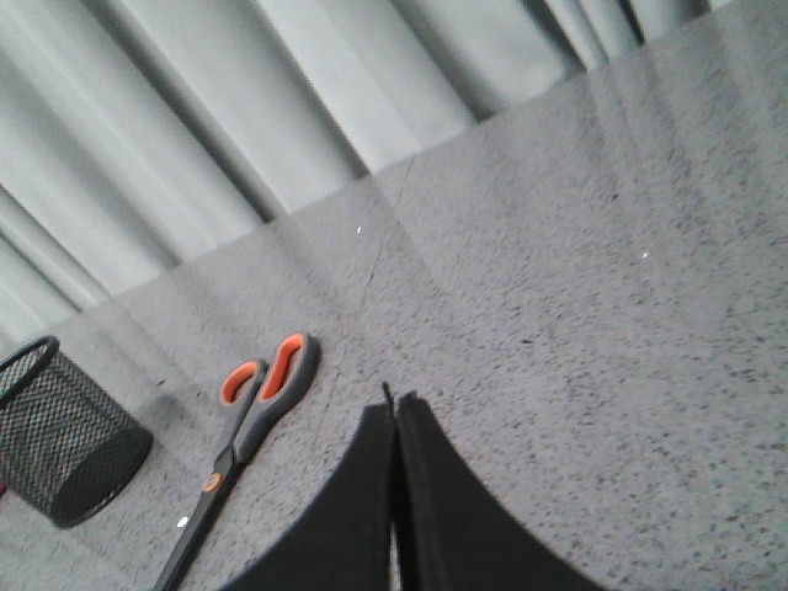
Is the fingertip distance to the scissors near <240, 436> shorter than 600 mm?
yes
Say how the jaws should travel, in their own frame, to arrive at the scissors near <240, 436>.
left by 89 mm; down by 136 mm; forward by 200 mm
